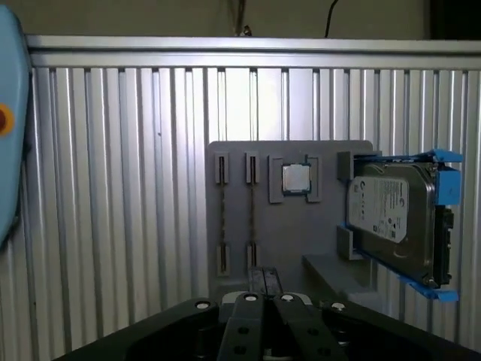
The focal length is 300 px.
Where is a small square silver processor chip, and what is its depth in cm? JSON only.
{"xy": [296, 179], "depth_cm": 35.6}
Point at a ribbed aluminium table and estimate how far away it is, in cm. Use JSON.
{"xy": [113, 187], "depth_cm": 36.1}
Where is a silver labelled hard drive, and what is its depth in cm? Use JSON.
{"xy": [391, 218], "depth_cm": 27.7}
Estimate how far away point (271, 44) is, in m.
0.359
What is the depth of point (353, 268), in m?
0.382
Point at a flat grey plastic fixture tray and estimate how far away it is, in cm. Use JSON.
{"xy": [301, 238], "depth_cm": 37.3}
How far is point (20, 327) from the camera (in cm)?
36.4
